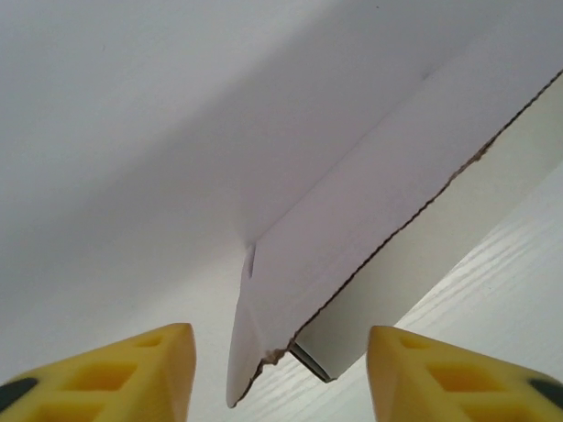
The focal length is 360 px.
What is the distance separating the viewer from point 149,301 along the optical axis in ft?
0.694

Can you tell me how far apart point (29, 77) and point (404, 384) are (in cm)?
24.2

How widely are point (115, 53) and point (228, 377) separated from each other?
0.200m

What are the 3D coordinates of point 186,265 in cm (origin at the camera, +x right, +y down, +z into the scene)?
(-5.6, 3.2, 21.2)

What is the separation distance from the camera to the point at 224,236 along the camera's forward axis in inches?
8.39

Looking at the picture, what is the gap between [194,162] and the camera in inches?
8.30

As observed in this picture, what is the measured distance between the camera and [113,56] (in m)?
0.206

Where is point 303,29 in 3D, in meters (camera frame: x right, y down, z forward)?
(0.013, -0.108, 0.213)

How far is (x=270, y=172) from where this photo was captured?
21.4 centimetres

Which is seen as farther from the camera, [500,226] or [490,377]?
[500,226]

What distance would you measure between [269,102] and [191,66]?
50 mm

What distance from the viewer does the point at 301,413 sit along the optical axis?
222 mm

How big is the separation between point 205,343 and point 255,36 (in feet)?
0.606

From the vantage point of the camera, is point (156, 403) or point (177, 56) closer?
point (156, 403)

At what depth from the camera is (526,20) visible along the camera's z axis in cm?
22.0

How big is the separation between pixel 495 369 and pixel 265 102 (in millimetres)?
180

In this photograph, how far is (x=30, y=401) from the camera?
0.057 m

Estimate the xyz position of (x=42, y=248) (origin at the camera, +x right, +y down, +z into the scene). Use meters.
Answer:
(-0.139, 0.022, 0.207)

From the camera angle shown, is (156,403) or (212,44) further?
(212,44)

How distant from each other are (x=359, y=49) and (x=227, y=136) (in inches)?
3.74

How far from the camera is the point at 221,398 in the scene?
0.713 feet
